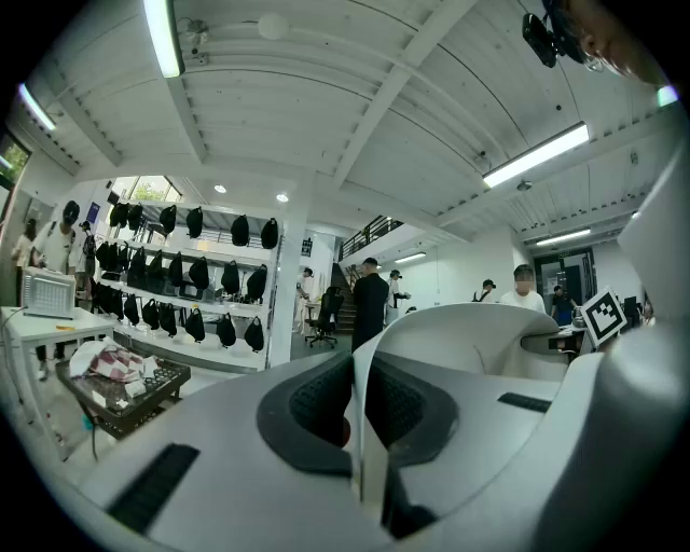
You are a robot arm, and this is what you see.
Prompt: Report the depth value at point [397, 173]. In m, please.
Response: About 1.91 meters

Prompt: Which has the larger depth value, point [295, 238] or point [380, 184]?
Response: Point [380, 184]

Prompt: From the camera's point of view, which is nearer: point [486, 253] or point [225, 343]?
Response: Point [225, 343]

Prompt: I want to know how far point [273, 159] is from the camera. In m, please.
Response: About 1.76 meters

Prompt: Compute the norm of the vector from point [397, 173] to point [486, 253]. In m, please.
Response: About 2.64 meters

Prompt: Could you estimate how far point [201, 270] is from the camera? In m, please.
Response: About 1.01 meters

